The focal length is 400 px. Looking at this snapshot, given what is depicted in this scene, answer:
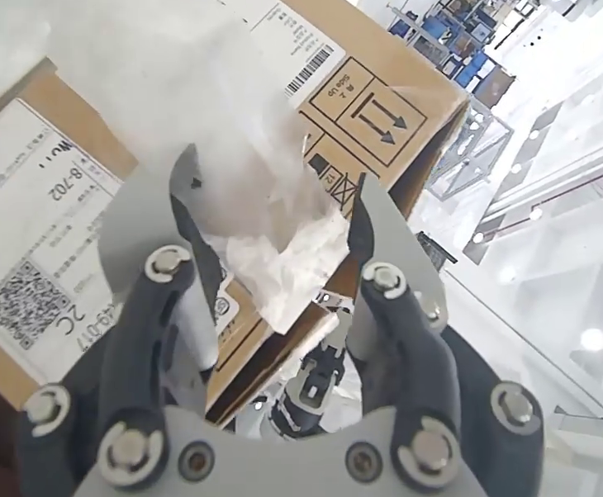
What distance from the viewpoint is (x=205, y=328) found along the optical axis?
97 millimetres

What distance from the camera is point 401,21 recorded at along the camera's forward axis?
3929 millimetres

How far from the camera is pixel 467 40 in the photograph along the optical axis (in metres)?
4.784

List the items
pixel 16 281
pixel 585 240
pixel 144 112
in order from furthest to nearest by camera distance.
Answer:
1. pixel 585 240
2. pixel 16 281
3. pixel 144 112

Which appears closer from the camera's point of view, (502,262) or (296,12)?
(296,12)

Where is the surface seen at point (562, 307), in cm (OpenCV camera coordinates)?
(343.8, 77.5, 539.3)

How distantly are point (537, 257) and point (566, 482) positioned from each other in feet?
9.031

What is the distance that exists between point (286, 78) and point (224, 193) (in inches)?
3.17

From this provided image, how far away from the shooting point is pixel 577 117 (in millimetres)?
5834

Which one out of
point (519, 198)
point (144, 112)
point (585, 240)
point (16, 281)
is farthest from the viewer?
point (519, 198)

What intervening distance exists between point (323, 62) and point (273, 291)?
112 mm

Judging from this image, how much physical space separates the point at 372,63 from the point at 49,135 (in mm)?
154

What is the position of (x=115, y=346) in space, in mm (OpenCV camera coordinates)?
(-35, 19, 76)

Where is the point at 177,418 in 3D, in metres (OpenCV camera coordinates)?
(-0.021, 0.028, 0.069)

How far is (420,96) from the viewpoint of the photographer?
0.600 ft

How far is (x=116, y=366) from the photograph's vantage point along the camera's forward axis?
0.242ft

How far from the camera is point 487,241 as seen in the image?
6.336 m

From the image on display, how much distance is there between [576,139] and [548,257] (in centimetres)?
191.0

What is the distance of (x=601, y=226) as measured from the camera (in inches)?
205.57

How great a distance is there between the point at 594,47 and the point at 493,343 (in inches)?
175.78

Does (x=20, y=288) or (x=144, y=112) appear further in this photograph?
(x=20, y=288)

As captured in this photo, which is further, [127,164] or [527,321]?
[527,321]

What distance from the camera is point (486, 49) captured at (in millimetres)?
5258
